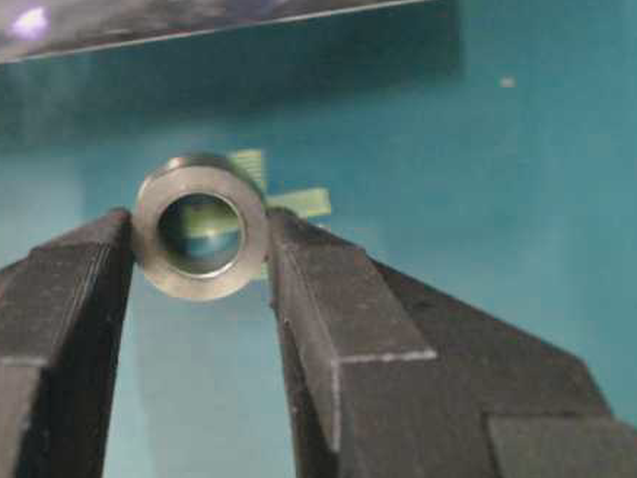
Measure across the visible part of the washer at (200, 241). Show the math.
Physical span ≈ 2.5 cm
Opposite edges: (200, 155), (200, 300)
Span in the image = 300 - 155 = 145 px
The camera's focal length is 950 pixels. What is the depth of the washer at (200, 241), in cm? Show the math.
Distance = focal length · physical span / span in the image = 950 · 2.5 / 145 = 16.4 cm
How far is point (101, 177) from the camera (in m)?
0.173
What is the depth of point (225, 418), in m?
0.188
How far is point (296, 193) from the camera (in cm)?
17.5
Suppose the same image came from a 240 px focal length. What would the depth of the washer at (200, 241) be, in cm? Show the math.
Distance = focal length · physical span / span in the image = 240 · 2.5 / 145 = 4.1 cm
